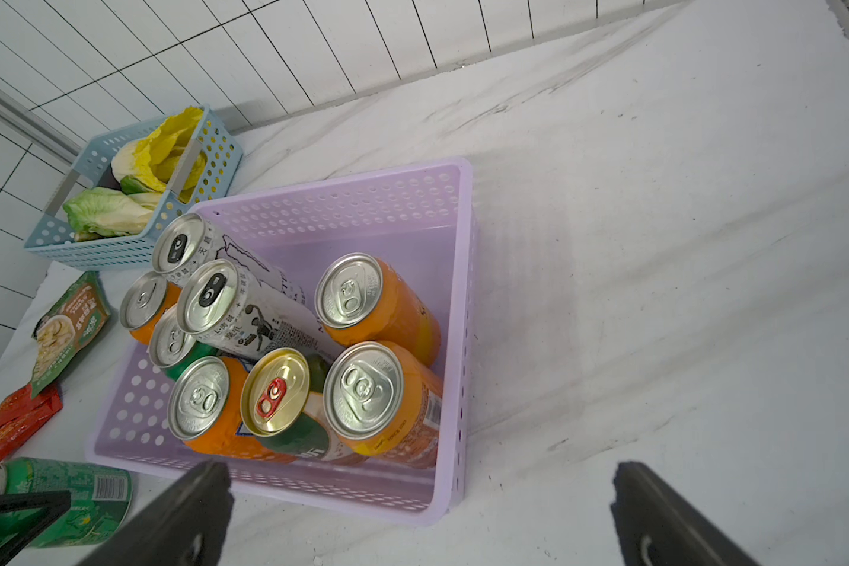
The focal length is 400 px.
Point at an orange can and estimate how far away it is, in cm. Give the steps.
Location: (383, 393)
Edge pixels: (324, 397), (440, 408)
Size in the image = sqrt((440 - 324)**2 + (408 - 397)**2) = 117 px
Physical size ~ 7.3 cm
Depth = focal length * physical size / size in the image = 400 * 7.3 / 117 = 25.0 cm
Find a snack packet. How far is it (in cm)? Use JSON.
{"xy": [66, 328], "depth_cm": 57.3}
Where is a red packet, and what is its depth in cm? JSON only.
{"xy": [19, 415], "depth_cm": 51.7}
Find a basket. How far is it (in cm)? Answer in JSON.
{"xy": [398, 215], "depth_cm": 41.7}
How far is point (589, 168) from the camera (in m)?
0.389
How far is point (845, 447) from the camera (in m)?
0.238
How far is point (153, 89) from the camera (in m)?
0.639
